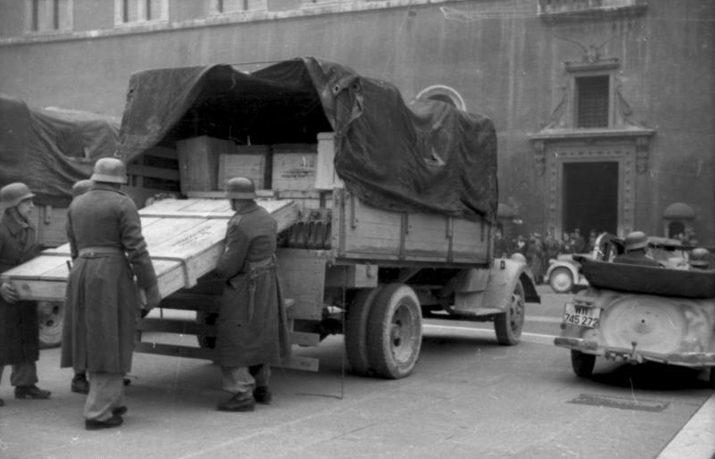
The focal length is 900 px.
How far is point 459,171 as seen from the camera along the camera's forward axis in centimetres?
1063

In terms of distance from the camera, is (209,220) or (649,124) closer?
(209,220)

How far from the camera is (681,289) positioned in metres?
8.67

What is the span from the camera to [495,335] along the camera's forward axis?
13.9 m

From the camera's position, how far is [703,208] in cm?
2627

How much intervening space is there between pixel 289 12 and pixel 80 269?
23.3m

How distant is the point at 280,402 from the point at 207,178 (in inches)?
113

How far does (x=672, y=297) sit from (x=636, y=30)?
20179 millimetres

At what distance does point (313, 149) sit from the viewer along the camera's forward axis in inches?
374

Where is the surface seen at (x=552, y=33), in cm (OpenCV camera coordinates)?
(608, -609, 2806)

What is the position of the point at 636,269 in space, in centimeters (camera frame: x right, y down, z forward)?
(273, 39, 884)

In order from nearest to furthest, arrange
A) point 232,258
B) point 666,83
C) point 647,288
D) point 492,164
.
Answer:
point 232,258
point 647,288
point 492,164
point 666,83

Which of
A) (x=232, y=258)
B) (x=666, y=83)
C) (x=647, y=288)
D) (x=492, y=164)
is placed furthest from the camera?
(x=666, y=83)

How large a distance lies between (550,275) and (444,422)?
1680cm

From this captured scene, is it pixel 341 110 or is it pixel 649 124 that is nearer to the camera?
pixel 341 110

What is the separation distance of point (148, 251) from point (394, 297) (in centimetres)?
300

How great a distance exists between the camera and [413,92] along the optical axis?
29.3m

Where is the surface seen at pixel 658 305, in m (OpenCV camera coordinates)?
(2.97, 0.75, 8.88)

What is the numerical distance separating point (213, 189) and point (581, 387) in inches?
174

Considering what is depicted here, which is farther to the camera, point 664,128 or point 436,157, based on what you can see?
point 664,128

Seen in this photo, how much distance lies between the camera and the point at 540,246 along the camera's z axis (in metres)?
24.8

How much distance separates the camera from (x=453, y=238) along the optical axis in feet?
35.0

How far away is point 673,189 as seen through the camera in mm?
27109
